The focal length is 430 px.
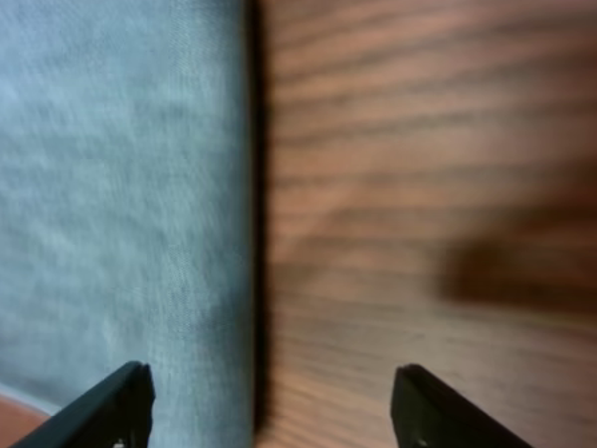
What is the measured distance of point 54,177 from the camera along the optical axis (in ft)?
0.53

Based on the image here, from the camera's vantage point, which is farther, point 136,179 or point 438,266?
point 136,179

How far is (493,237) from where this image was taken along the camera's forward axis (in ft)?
0.34

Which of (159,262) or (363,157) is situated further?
(159,262)

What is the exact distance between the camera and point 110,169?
0.15 meters

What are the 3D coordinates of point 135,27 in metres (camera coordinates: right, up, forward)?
(-0.048, 0.057, 0.123)

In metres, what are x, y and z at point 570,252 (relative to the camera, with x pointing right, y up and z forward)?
(0.059, -0.006, 0.097)

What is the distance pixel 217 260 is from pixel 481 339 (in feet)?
0.25

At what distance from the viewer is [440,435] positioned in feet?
0.24

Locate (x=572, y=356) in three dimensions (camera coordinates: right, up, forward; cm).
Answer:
(6.3, -3.1, 10.3)

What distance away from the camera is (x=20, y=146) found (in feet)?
0.54

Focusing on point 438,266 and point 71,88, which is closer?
point 438,266

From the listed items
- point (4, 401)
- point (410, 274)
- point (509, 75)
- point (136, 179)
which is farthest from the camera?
point (4, 401)

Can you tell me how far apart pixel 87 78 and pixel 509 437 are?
0.485 feet

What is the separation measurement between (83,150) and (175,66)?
0.182 ft

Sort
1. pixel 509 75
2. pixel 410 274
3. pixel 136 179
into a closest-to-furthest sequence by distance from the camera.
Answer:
pixel 509 75, pixel 410 274, pixel 136 179

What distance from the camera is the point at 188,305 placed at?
0.14m

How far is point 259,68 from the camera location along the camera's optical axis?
0.380 feet

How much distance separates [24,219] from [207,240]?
103 mm

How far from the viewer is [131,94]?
0.432 feet

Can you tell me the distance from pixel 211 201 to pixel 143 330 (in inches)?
2.60

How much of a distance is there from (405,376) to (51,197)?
5.89 inches

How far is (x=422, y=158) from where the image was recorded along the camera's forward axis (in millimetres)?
104
